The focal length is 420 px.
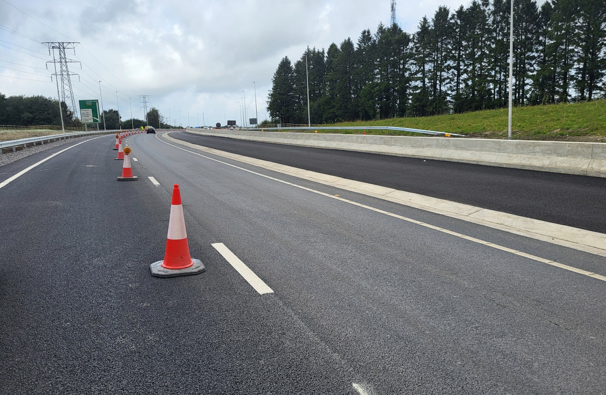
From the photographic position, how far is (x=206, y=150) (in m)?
27.2

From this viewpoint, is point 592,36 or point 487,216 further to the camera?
point 592,36

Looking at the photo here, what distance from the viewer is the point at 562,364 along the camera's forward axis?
9.77 feet

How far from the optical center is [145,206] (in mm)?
8859

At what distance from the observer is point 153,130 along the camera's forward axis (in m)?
79.9

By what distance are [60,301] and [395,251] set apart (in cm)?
399

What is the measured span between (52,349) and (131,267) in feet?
6.46

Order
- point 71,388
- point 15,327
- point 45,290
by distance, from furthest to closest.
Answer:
point 45,290 → point 15,327 → point 71,388

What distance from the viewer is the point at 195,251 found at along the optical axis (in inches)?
227

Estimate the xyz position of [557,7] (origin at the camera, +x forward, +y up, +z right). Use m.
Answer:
(56.06, 25.11, 33.65)

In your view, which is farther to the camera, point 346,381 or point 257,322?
point 257,322

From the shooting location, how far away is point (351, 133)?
39.7 metres

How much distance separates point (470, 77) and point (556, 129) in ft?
160

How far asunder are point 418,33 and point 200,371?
266 feet

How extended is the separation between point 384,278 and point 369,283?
23 centimetres

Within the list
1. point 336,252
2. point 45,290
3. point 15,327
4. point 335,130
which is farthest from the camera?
point 335,130

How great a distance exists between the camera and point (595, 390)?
267 cm

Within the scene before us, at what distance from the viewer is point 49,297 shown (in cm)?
418

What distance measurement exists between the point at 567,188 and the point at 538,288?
662cm

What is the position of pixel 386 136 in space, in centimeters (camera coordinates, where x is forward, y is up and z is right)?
(2002, 288, 393)

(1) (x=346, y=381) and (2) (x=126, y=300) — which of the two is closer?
(1) (x=346, y=381)

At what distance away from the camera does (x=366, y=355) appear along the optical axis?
3.11 m

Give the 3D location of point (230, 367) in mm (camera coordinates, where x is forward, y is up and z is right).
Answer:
(2961, -1188, -505)
